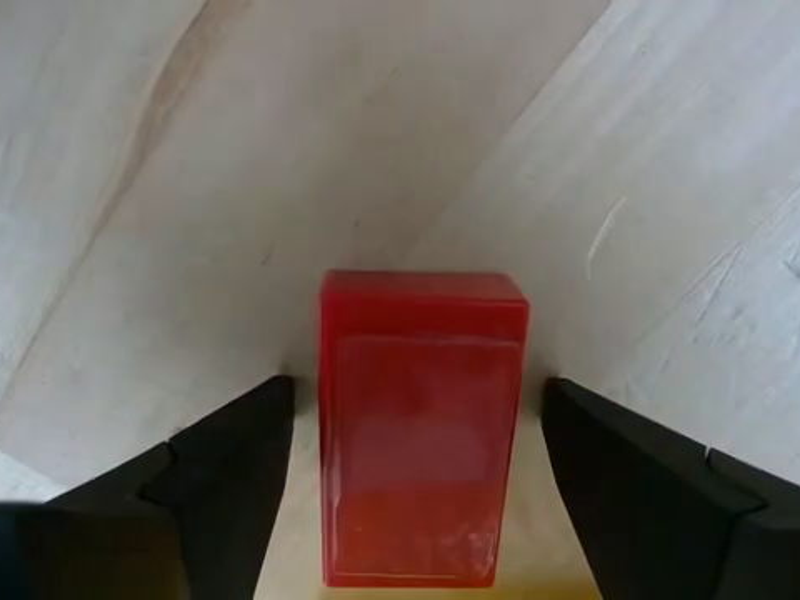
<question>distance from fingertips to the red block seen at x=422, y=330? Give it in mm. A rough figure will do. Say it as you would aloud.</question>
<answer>Thirty-two millimetres.</answer>
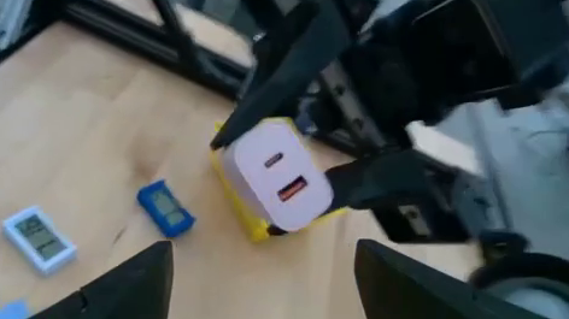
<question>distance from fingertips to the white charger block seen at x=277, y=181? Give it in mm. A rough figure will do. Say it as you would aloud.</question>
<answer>Fifty-seven millimetres.</answer>
